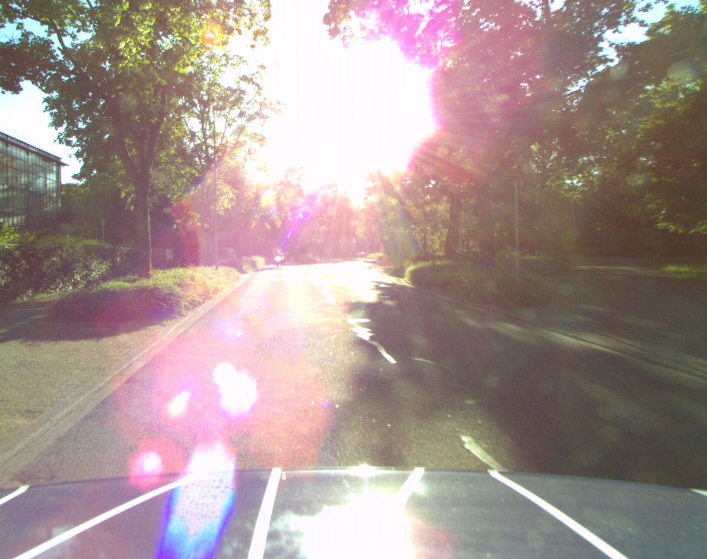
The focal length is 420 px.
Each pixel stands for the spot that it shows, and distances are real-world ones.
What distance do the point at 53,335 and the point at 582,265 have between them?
27.2 meters

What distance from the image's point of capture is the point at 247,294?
15548 mm

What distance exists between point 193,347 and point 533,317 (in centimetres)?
738

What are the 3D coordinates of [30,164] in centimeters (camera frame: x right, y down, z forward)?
(-3025, -1073, 3417)

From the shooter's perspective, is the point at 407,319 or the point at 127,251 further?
the point at 127,251

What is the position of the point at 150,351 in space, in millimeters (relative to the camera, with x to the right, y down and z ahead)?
(-3420, 1219, 6615)

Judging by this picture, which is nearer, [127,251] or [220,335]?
[220,335]

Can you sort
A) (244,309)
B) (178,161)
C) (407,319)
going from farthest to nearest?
(178,161)
(244,309)
(407,319)

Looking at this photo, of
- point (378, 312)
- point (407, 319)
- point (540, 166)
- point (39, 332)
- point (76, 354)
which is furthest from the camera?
point (540, 166)

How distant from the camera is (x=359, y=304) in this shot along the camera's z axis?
40.4ft

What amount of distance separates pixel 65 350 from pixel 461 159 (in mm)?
14463

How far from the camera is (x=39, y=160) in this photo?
3573cm

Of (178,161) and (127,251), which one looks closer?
(127,251)

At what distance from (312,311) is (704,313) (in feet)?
27.0

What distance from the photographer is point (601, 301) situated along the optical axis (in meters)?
12.4

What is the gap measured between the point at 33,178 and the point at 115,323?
38231 mm

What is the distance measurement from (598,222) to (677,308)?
43.1 meters

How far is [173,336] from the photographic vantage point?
7857 millimetres

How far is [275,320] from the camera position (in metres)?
9.93

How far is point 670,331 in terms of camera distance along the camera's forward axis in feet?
28.1

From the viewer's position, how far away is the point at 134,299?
8.43 metres

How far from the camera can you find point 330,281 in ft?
67.1

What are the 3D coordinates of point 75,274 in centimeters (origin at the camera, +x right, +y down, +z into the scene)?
(-1027, -16, 1394)
